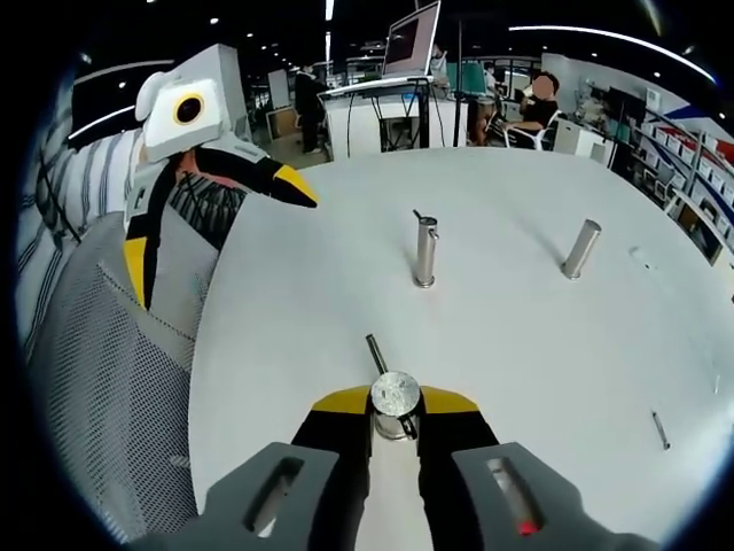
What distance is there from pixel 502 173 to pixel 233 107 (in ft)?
14.440

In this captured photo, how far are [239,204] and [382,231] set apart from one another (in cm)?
67.9

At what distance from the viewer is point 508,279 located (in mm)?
209

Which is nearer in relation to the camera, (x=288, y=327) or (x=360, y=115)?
(x=288, y=327)

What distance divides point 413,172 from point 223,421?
43.1 centimetres

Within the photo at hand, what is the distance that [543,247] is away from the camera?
9.36 inches

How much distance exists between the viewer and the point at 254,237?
293mm

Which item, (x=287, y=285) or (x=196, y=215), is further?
(x=196, y=215)

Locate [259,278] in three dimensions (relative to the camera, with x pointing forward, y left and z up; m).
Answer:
(0.234, 0.129, 0.004)

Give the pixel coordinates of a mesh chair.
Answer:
[103, 367]

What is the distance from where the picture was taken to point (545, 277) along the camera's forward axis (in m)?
0.207

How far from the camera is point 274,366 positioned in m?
0.165

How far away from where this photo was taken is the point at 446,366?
0.158m

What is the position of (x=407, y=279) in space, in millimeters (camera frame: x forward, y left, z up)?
(218, -23, 2)

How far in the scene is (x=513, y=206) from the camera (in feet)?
0.996

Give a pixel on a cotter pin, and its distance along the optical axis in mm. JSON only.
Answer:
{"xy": [376, 352], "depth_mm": 167}

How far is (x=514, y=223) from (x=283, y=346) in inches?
11.52

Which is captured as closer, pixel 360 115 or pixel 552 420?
pixel 552 420

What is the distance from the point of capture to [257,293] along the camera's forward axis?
0.219 meters
